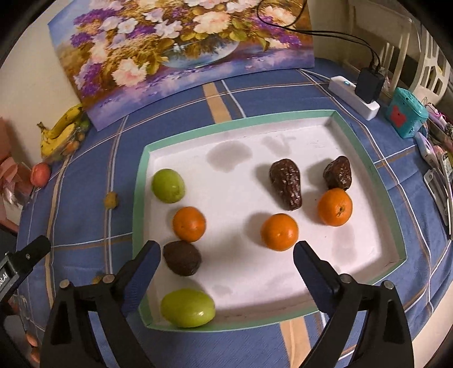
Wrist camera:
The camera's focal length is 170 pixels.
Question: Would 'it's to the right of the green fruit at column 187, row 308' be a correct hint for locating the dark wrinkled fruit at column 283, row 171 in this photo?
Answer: yes

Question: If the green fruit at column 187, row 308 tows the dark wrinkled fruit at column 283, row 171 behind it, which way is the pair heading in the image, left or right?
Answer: left

